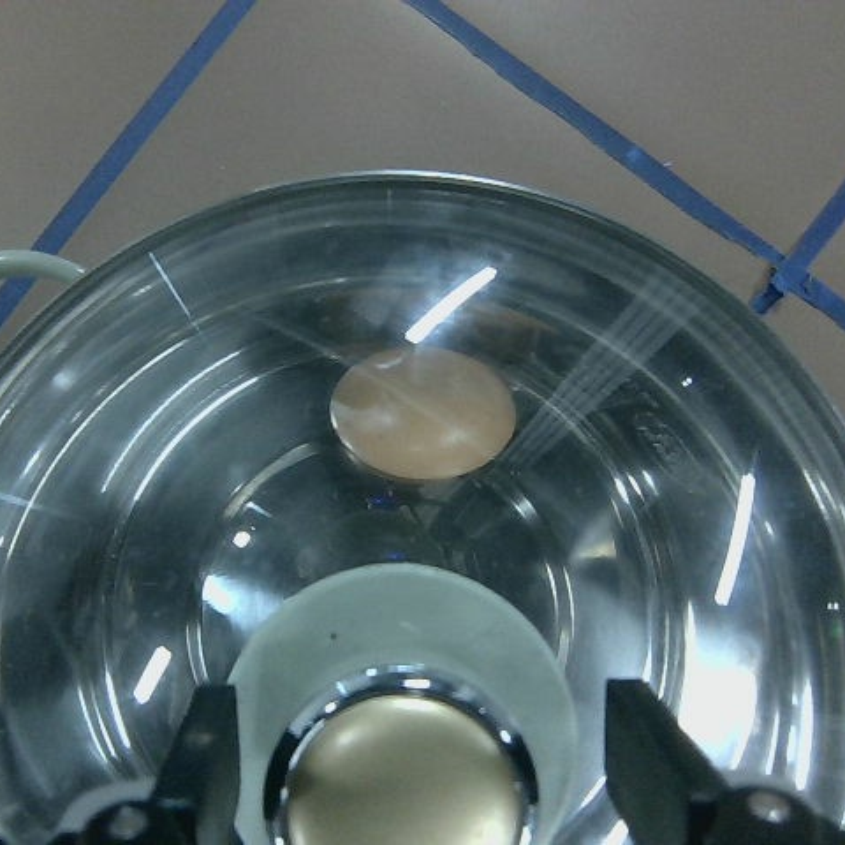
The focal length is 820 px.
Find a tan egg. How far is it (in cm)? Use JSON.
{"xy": [421, 412], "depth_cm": 25.2}
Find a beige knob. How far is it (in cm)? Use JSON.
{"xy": [402, 770], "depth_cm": 13.4}
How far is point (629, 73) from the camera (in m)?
0.33
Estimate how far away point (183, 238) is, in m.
0.20
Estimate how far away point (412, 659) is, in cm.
14.6
